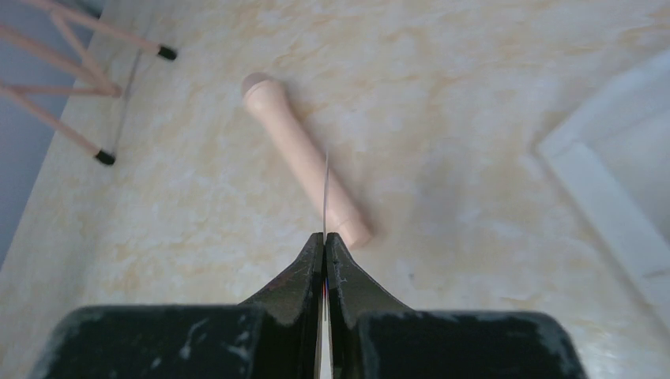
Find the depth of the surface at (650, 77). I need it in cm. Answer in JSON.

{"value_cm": 19.0}

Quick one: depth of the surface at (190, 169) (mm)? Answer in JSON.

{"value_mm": 454}

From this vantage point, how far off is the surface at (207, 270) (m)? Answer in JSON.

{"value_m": 0.396}

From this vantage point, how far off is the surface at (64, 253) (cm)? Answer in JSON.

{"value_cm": 53.4}

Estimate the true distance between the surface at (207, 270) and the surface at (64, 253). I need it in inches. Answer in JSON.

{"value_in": 12.3}

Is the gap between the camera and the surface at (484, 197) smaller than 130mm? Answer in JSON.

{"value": false}

